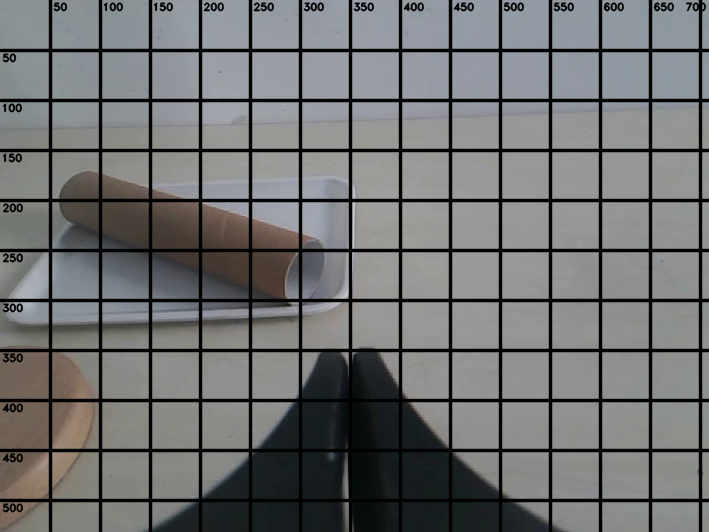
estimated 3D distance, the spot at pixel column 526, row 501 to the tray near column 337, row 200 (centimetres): 31.4
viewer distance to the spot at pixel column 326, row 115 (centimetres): 68.8
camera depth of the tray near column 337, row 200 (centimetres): 51.6
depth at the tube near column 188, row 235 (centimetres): 41.3
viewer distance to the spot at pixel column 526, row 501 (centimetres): 27.0
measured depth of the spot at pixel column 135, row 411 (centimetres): 33.8
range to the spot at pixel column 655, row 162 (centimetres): 53.4
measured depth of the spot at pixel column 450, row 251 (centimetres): 44.5
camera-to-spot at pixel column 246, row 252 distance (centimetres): 38.4
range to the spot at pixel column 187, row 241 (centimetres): 41.4
